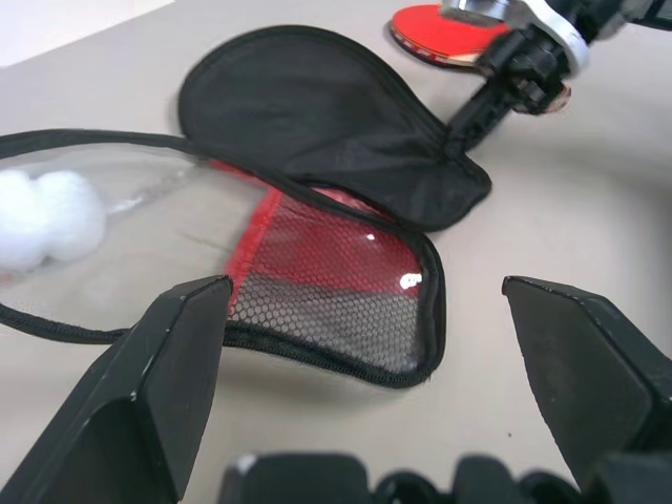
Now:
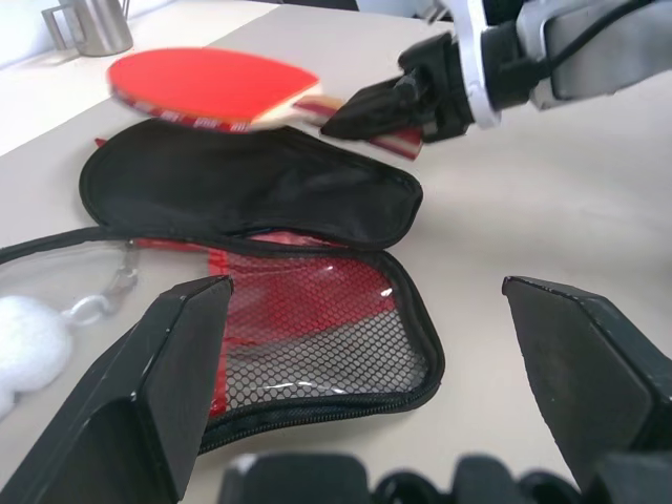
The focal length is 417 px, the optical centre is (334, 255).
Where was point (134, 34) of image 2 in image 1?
out of view
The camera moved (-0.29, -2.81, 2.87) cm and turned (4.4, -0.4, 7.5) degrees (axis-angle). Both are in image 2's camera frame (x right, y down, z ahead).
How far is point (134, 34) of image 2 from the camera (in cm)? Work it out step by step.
Same point in image 1: out of view, so can't triangulate
Depth ≈ 62.8 cm
